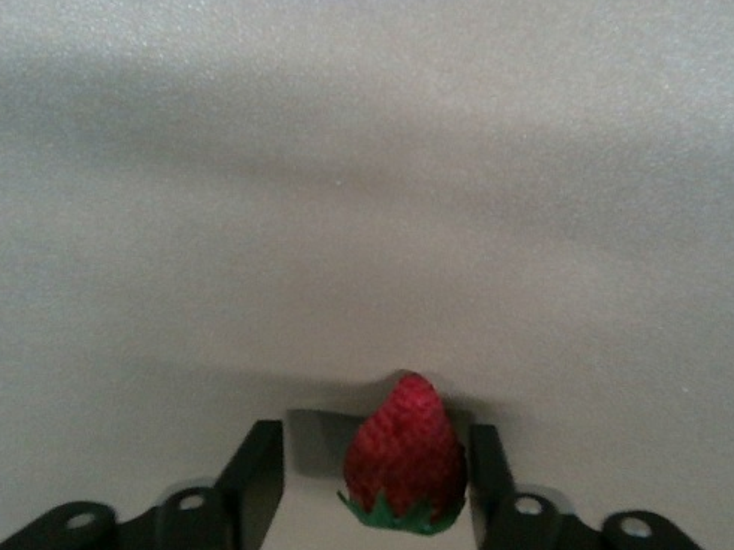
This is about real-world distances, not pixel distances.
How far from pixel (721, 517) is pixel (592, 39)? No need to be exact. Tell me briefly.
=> Approximately 13 cm.
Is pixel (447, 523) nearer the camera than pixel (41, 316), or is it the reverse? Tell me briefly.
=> Pretty sure it's pixel (447, 523).
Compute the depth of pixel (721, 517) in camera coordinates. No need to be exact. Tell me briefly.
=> Approximately 16 cm.
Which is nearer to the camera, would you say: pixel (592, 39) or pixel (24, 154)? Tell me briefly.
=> Pixel (592, 39), I think.
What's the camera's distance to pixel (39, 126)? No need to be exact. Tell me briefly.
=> Close to 15 cm.
